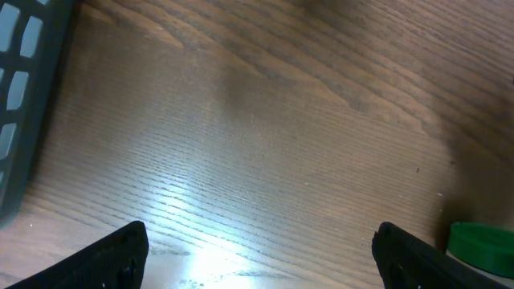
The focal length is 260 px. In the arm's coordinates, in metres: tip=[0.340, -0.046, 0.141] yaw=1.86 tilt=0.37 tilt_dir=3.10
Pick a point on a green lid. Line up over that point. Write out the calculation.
Green lid: at (480, 243)
Spot straight below the gripper: (237, 163)
Gap right in the image ≈ 0.208 m
Gap up in the image ≈ -0.064 m
Image right, in the arm's axes = (cos(yaw), sin(yaw)) = (cos(1.86), sin(1.86)) = (-0.285, 0.958)
Image up, in the arm's axes = (-sin(yaw), cos(yaw)) = (-0.958, -0.285)
Move = gap right × image right + gap up × image up = 0.208 × (-0.285, 0.958) + (-0.064) × (-0.958, -0.285) = (0.002, 0.218) m
Goal = tip + move = (0.340, -0.046) + (0.002, 0.218) = (0.342, 0.172) m
Distance to move = √(0.002² + 0.218²) = 0.218 m
Lined up before the move (within 0.02 m)? 0.218 ≥ 0.02, so no
